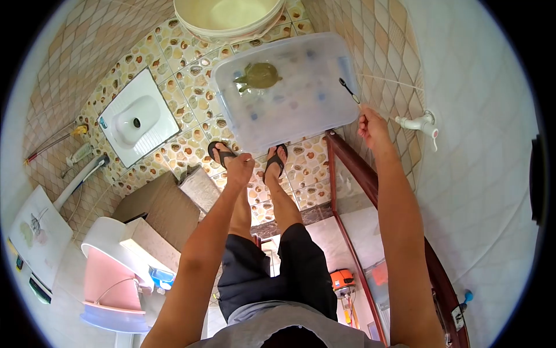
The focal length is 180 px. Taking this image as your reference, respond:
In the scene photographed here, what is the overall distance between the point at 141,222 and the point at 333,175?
96.3 centimetres

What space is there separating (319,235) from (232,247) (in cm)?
94.5

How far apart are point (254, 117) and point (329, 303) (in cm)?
81.0

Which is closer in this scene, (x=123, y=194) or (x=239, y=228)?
(x=239, y=228)

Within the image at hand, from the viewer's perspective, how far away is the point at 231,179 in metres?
0.468

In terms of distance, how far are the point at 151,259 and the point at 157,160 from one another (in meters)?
0.575

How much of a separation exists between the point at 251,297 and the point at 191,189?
708 mm

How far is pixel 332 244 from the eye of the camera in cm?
147.2

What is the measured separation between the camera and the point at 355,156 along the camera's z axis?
2.022 ft

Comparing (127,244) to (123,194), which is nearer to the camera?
(127,244)

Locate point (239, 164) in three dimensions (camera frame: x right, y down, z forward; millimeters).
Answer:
(-86, -41, 475)

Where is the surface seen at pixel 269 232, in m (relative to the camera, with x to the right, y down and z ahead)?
(-0.016, 0.389, 1.289)

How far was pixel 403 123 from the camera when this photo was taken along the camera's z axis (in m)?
0.283

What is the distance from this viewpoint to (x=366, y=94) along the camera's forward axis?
0.495 metres

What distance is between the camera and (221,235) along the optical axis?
373 mm

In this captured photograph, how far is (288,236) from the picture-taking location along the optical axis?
0.601 m

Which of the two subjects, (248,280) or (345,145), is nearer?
(248,280)

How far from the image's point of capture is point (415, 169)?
0.389 metres

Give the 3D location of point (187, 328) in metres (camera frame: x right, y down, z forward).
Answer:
(-0.134, 0.236, 0.186)

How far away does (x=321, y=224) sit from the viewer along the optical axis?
1258mm

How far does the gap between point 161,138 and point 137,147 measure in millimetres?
209
